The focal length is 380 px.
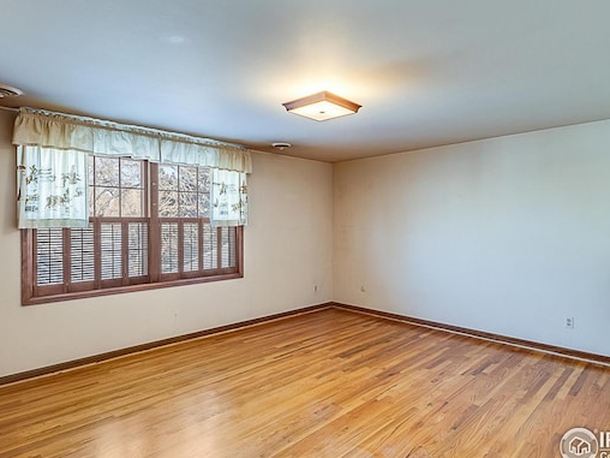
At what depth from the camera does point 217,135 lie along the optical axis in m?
4.43

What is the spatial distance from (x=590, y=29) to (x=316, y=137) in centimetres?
284

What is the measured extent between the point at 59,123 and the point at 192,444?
9.77 feet

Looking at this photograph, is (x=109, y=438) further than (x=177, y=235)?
No

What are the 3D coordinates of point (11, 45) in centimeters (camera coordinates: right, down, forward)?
(-163, -102, 222)

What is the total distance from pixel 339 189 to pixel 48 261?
400 cm

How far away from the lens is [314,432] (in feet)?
8.22

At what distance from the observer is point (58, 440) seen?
2484 millimetres

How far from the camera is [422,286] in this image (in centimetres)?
514

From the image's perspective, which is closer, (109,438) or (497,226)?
(109,438)

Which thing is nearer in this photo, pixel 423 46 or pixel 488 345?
pixel 423 46

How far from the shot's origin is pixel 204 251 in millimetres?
4877

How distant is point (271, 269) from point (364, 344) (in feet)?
5.85

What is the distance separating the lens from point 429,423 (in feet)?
8.43

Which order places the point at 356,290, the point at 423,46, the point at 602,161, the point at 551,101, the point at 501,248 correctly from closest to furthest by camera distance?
1. the point at 423,46
2. the point at 551,101
3. the point at 602,161
4. the point at 501,248
5. the point at 356,290

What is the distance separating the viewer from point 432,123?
376 cm

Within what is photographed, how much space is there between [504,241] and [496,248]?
0.43 feet

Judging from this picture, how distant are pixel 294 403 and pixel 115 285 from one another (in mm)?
2371

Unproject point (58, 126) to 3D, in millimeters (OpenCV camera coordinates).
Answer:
(-2210, -917, 3562)

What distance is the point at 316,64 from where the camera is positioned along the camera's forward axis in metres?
2.41

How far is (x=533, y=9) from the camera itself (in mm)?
1751

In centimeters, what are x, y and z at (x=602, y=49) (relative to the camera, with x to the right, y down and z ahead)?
(173, -104, 215)

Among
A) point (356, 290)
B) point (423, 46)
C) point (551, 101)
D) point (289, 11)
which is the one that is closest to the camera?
point (289, 11)
